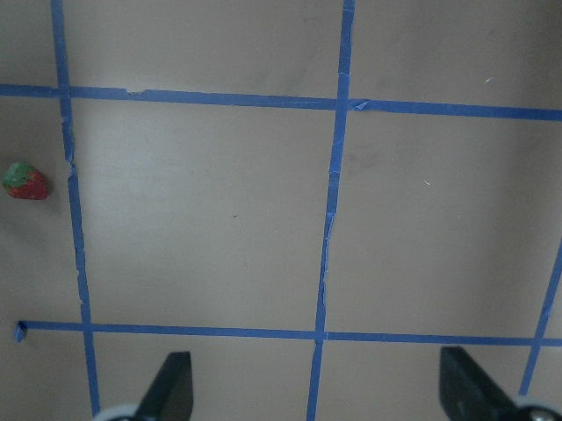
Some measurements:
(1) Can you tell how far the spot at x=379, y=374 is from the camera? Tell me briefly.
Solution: Close to 446 mm.
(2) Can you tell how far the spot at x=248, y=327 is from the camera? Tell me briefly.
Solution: Close to 426 mm.
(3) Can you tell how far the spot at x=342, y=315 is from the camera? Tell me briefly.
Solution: Close to 423 mm.
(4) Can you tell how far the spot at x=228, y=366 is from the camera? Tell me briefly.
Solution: Close to 440 mm.
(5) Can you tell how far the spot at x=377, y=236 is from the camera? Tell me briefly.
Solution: Close to 398 mm.
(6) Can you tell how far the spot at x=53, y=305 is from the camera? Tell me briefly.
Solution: Close to 415 mm.
